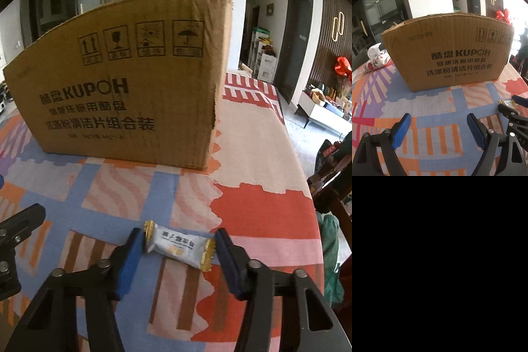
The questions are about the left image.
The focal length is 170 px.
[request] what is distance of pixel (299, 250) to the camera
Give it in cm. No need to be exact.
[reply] 10
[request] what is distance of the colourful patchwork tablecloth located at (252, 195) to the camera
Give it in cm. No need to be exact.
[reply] 14
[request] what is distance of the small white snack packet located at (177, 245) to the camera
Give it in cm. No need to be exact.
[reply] 11
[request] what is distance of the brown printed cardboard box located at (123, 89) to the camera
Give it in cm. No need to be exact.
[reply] 10
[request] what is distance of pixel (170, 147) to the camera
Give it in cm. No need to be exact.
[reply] 14
